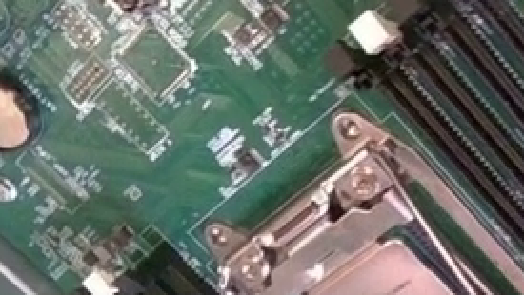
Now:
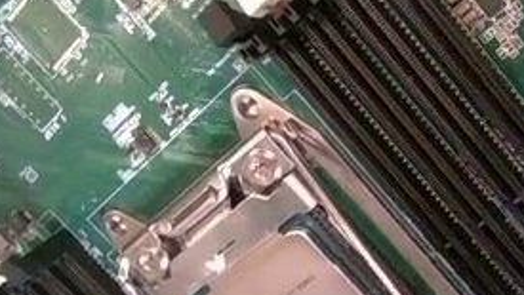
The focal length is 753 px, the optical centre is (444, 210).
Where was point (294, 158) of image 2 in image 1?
[392, 175]
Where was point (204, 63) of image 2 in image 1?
[308, 90]
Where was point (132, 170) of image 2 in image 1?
[233, 187]
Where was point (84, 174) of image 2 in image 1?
[187, 191]
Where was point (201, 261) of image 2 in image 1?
[301, 270]
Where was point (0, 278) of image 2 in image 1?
[113, 290]
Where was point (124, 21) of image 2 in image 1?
[232, 54]
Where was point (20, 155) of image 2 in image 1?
[124, 175]
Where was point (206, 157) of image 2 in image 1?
[305, 174]
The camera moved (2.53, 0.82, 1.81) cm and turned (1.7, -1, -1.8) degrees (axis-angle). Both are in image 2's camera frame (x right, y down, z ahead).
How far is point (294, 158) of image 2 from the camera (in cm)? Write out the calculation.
Match in image 1: (392, 175)
Lens distortion: small
Corrected for the turn = (392, 175) rotated by (-1.7, 1, 1.8) degrees = (406, 196)
Disparity in x = 406 - 294 = 112 px
Pixels from centre = 406 - 444 = -38 px
Depth = (focal length * move right - pixels from centre * move ahead) / disparity = (753 * 2.53 - (-38) * 1.81) / 112 = (1905.09 - (-68.78)) / 112 = 1973.87 / 112 = 17.6 cm
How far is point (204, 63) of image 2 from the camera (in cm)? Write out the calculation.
Match in image 1: (308, 90)
Lens distortion: small
Corrected for the turn = (308, 90) rotated by (-1.7, 1, 1.8) degrees = (326, 109)
Disparity in x = 326 - 204 = 122 px
Pixels from centre = 326 - 444 = -118 px
Depth = (focal length * move right - pixels from centre * move ahead) / disparity = (753 * 2.53 - (-118) * 1.81) / 122 = (1905.09 - (-213.58)) / 122 = 2118.67 / 122 = 17.4 cm
